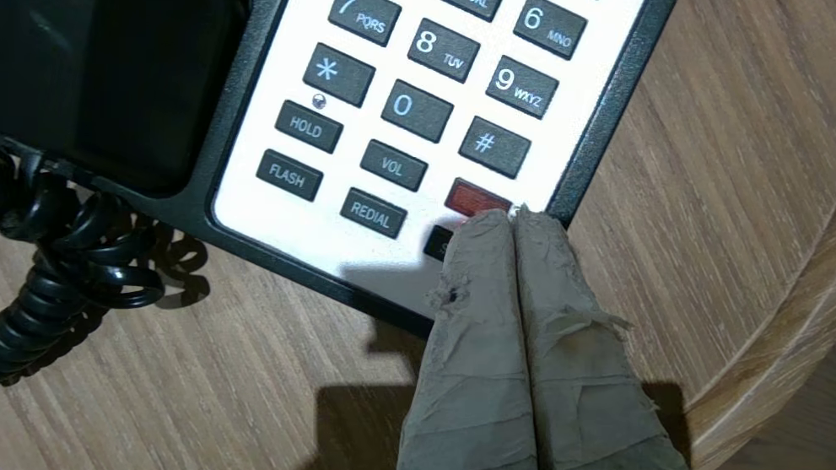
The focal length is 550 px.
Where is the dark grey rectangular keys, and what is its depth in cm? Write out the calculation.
Position in the image: (428, 48)
Edge pixels: (415, 37), (472, 63)
Size in the image = √((472 - 415)² + (63 - 37)²) = 63 px
Actual size ≈ 1.4 cm
Depth = focal length × actual size / size in the image = 550 × 1.4 / 63 = 12.2 cm
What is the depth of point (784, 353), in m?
0.169
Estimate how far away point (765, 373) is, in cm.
16.8
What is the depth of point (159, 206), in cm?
13.1
